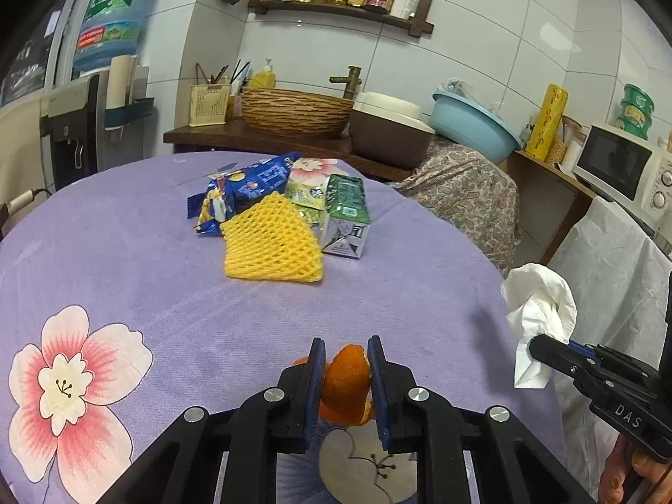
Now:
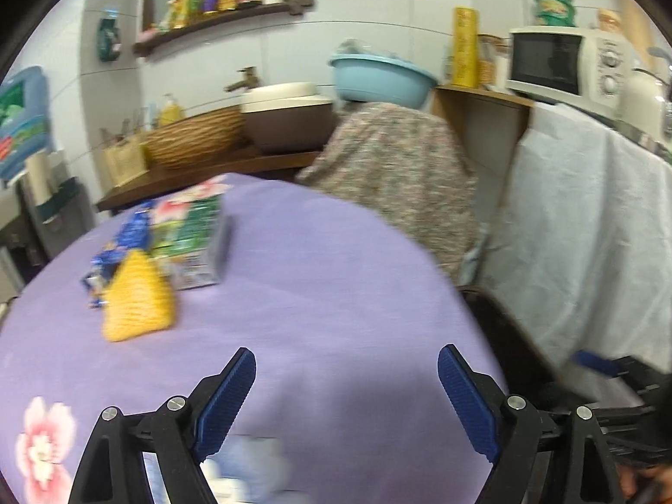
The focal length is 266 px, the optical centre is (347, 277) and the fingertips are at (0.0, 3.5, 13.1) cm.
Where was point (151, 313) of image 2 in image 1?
[300, 262]
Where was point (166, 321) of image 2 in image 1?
[316, 276]
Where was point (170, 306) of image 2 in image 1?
[319, 263]
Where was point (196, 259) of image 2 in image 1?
[354, 229]
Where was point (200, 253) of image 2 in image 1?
[362, 226]
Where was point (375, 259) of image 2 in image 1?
[487, 285]
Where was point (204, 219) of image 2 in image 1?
[359, 196]
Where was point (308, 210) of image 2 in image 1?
[429, 226]
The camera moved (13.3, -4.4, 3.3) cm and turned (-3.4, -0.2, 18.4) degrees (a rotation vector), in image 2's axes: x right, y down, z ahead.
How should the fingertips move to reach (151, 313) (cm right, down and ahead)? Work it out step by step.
Match in image 1: (300, 262)
Lens distortion: too large to triangulate
Depth by eye ≈ 18.4 cm
Right of the camera ≈ -17.1 cm
Down from the camera ≈ 3.1 cm
From the fingertips = (right, down, depth) − fingertips = (-17.1, 3.1, 18.4) − (0.0, 3.5, 13.1) = (-17.1, -0.4, 5.3) cm
Between the fingers? no
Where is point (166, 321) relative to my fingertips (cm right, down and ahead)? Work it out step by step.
Match in image 1: (316, 276)
Lens distortion: too large to triangulate
Depth by eye ≈ 19.2 cm
Right of the camera ≈ -15.9 cm
Down from the camera ≈ 3.8 cm
From the fingertips = (right, down, depth) − fingertips = (-15.9, 3.8, 19.2) − (0.0, 3.5, 13.1) = (-15.9, 0.3, 6.1) cm
Between the fingers? no
